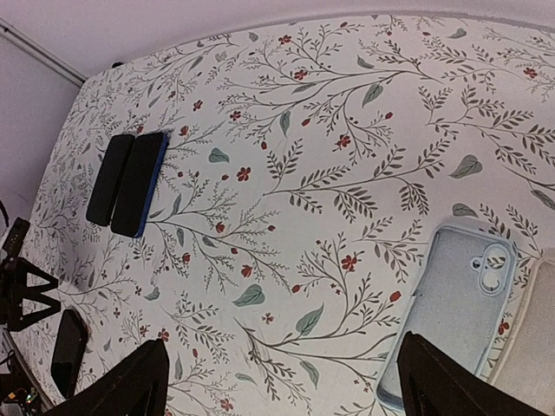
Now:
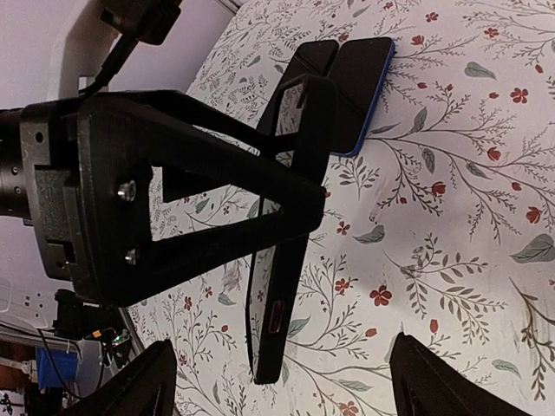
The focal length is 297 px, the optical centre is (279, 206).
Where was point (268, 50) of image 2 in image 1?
[95, 138]
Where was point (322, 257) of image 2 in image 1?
[130, 312]
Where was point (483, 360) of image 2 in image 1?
[229, 373]
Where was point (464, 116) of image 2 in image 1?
[203, 198]
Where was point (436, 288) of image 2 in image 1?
[191, 327]
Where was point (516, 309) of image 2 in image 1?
[241, 339]
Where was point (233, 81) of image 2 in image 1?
[73, 167]
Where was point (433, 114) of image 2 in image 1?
[184, 199]
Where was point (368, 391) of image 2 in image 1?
[174, 401]
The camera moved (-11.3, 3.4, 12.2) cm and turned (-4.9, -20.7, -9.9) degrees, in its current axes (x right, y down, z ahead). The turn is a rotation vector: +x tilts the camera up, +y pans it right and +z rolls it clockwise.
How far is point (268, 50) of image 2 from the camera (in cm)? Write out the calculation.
Match in image 1: (95, 138)
Lens distortion: too large to triangulate
Estimated depth ≈ 43.2 cm
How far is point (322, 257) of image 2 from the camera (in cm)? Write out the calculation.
Match in image 1: (130, 312)
Lens distortion: too large to triangulate
Estimated depth ≈ 25.6 cm
